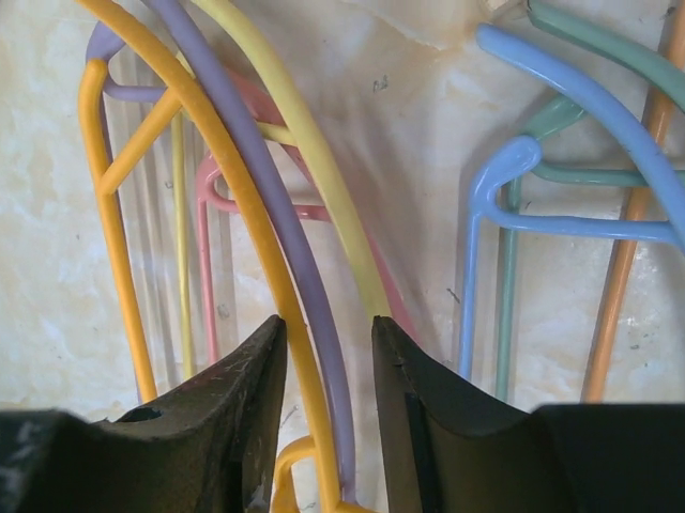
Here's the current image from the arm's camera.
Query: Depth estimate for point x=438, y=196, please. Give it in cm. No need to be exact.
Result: 17 cm
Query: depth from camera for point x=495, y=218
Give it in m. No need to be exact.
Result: 0.16 m
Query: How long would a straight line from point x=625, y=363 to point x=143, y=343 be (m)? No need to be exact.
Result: 0.20 m
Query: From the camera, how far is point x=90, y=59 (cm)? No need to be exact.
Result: 16 cm
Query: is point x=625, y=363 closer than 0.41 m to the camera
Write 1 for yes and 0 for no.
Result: 1
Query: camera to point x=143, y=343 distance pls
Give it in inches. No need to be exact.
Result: 9 in
